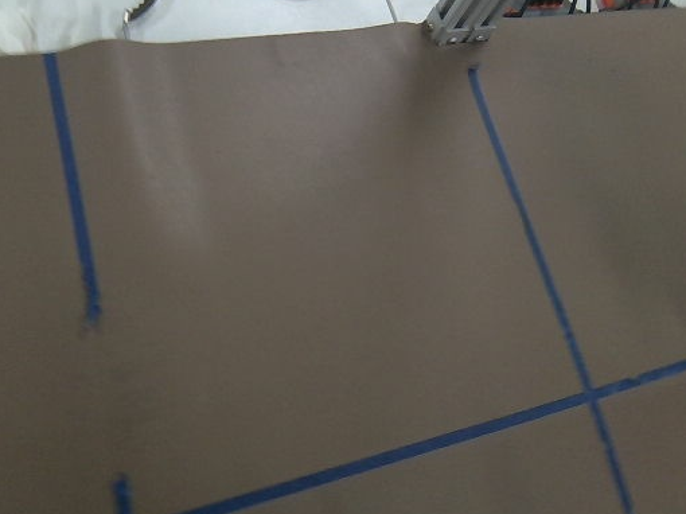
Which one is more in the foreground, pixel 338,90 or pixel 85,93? Pixel 85,93 is the nearer one.
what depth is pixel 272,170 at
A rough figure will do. It's about 22 in away.
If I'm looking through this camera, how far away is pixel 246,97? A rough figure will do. It's roughly 22 in from the lens.
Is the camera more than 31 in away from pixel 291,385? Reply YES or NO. NO
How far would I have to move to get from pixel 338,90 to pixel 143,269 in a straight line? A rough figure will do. About 10 in apart.
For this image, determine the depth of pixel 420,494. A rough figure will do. Approximately 19 in.
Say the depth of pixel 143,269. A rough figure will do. I'd say 19 in.
